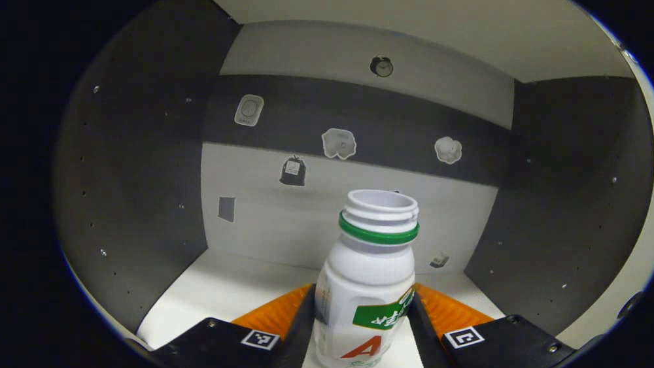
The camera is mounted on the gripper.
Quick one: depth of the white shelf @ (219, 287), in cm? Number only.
22.7

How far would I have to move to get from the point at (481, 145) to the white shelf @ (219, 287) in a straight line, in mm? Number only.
440

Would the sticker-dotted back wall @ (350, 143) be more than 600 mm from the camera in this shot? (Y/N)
N

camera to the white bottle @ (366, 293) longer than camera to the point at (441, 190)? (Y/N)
N

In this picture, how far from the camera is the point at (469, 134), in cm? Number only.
23.9

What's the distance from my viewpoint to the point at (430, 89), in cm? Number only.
22.8

